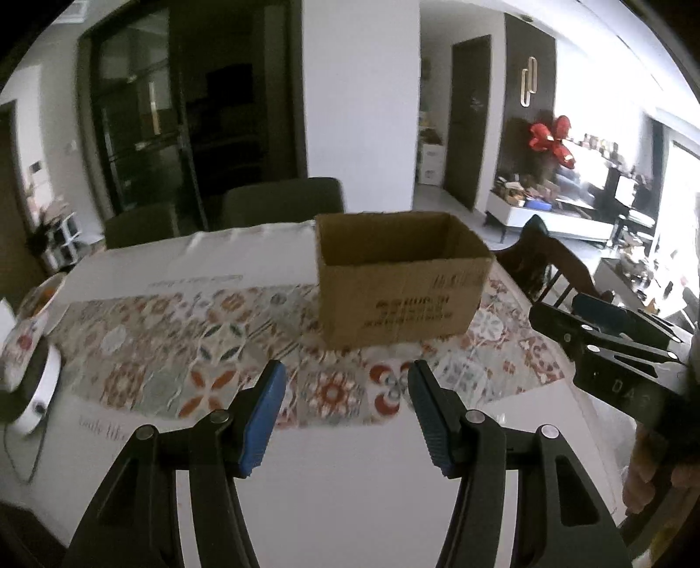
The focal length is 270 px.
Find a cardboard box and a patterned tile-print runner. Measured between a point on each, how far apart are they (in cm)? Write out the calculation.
Cardboard box: pixel (397, 277), depth ≈ 30.9 cm
Patterned tile-print runner: pixel (171, 355), depth ≈ 37.5 cm
Offset in the image plane ≈ 37.4 cm
Depth offset = 37.5 - 30.9 = 6.6 cm
Total distance = sqrt(offset in the image plane^2 + depth offset^2) = sqrt(37.4^2 + 6.6^2) = 38.0 cm
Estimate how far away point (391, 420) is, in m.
0.30
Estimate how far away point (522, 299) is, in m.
0.47
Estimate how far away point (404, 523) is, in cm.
20.4
